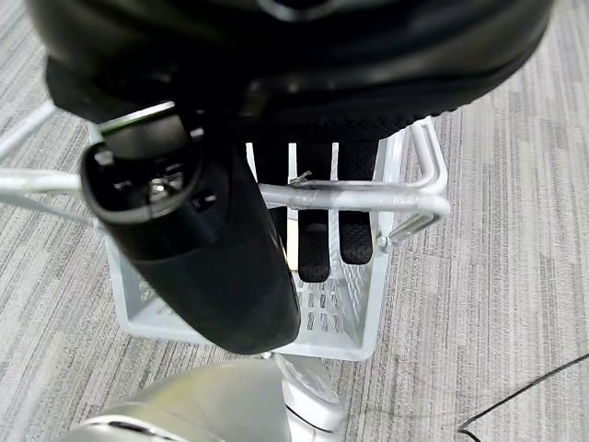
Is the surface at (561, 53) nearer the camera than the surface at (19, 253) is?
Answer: no
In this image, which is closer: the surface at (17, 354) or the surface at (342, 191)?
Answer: The surface at (342, 191) sits closer.
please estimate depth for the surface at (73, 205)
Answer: It's 718 mm away.
